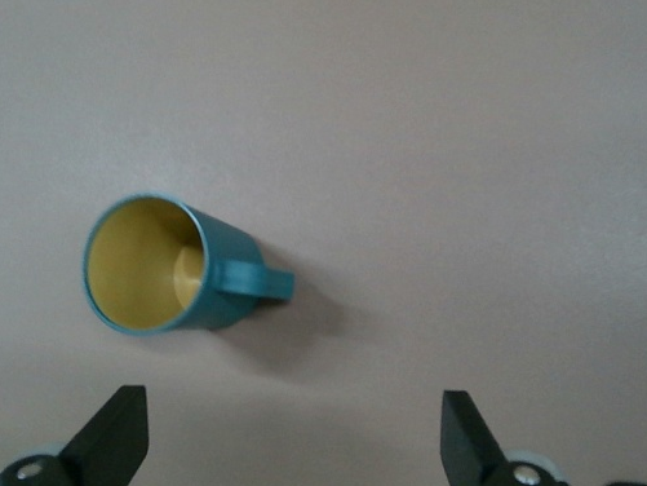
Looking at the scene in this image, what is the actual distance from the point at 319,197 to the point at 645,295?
217 mm

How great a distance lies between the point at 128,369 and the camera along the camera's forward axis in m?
0.381

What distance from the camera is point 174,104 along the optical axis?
1.344ft

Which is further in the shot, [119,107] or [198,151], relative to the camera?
[119,107]

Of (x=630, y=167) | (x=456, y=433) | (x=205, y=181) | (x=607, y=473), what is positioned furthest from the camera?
(x=205, y=181)

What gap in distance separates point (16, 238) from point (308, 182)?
263 mm

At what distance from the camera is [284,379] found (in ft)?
1.145

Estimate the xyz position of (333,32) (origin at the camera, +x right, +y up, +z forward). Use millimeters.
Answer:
(8, 163, 382)

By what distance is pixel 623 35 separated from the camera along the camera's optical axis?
327mm

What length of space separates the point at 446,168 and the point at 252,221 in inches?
5.73

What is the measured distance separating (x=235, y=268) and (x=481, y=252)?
6.31 inches

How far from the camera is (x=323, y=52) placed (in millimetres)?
382

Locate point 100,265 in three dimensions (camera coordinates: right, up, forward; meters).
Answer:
(-0.135, -0.014, 0.303)

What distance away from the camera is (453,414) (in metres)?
0.136

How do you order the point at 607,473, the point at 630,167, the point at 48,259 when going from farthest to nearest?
the point at 48,259, the point at 630,167, the point at 607,473

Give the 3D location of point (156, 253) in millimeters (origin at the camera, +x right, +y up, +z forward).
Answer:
(-115, -7, 347)

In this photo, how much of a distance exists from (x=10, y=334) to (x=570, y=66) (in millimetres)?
475

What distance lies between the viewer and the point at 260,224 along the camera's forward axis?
373 millimetres

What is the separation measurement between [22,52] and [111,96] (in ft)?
0.386

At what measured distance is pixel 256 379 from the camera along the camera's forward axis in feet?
1.163

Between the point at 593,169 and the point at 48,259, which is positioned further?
the point at 48,259

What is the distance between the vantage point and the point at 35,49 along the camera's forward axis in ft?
1.506
